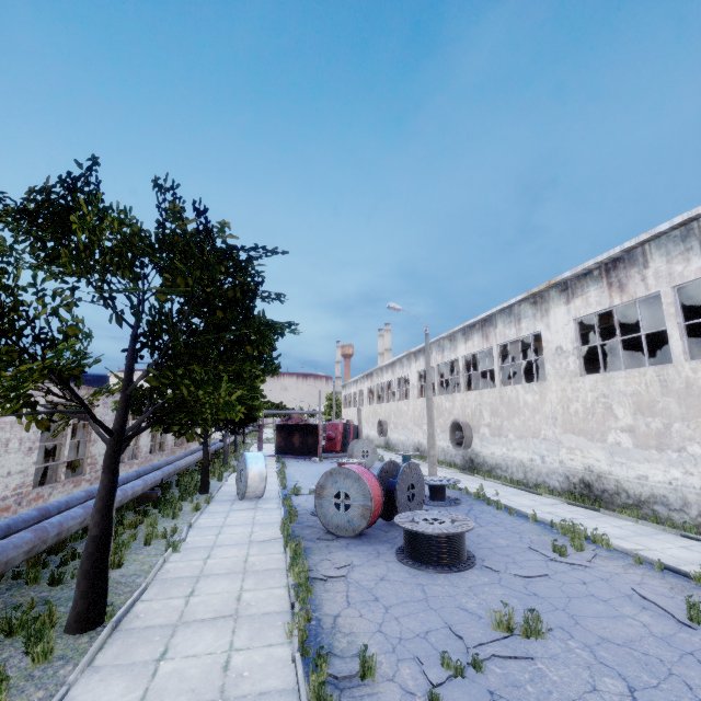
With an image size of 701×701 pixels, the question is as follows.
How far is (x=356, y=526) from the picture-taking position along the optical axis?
10.6m

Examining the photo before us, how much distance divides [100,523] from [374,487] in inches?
279

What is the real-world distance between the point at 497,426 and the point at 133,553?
18.7 metres

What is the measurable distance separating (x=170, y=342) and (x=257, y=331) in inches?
61.2

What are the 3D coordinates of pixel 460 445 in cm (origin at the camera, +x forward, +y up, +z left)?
(2495, -675, -784)

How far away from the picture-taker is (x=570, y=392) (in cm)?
1597

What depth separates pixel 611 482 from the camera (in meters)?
13.9

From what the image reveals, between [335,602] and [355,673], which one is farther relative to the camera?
[335,602]

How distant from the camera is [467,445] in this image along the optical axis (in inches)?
928

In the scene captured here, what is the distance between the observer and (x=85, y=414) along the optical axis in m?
7.07

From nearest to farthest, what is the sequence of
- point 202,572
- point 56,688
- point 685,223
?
point 56,688, point 202,572, point 685,223

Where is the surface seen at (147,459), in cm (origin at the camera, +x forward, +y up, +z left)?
(2336, -726, 1354)

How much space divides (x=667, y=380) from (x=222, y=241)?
1472cm

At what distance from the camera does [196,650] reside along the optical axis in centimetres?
555

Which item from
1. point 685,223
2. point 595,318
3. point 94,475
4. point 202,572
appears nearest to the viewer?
point 202,572

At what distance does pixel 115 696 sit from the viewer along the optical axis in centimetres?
459

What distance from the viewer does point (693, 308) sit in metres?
21.1

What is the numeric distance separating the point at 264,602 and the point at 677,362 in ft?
47.0

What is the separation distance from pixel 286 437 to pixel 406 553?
1057 inches

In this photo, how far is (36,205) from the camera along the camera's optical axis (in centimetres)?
676

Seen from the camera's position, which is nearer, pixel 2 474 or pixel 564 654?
pixel 564 654

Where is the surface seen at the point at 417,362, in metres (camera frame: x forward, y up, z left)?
(33.03, -1.08, -6.35)
